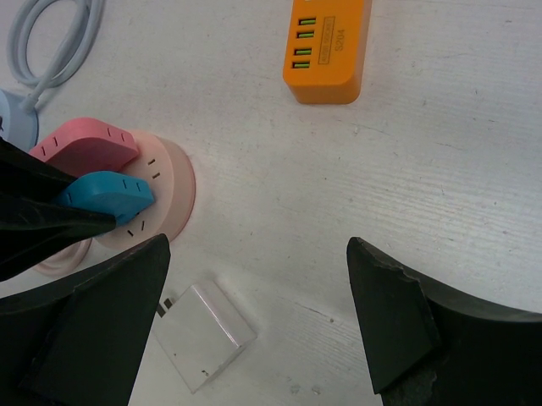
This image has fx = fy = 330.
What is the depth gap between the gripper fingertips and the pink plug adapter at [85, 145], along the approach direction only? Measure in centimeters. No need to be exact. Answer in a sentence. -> The approach depth from the fingertips to the pink plug adapter at [85, 145] is about 9 centimeters.
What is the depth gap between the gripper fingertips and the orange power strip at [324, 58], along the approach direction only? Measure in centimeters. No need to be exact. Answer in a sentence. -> The approach depth from the fingertips to the orange power strip at [324, 58] is about 13 centimeters.
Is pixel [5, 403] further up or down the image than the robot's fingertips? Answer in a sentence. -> In the image, pixel [5, 403] appears further down.
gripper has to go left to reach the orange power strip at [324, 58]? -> no
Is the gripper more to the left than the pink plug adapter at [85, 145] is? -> no
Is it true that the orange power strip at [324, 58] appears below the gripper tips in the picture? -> No.
